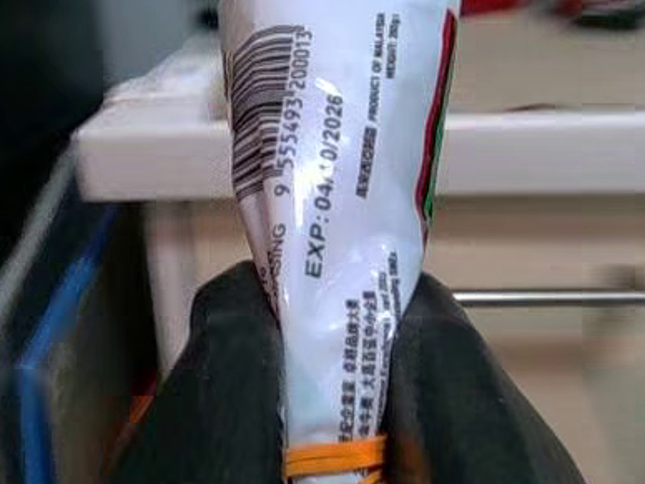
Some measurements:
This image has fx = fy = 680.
What depth would a depth sensor at the camera report for the white sachet at column 348, row 153?
Answer: Around 81 millimeters
What depth would a depth sensor at the camera report for the spot at column 363, row 340?
Answer: Around 75 millimeters
What depth would a depth sensor at the camera report for the spot at column 195, row 215?
Answer: Around 306 millimeters
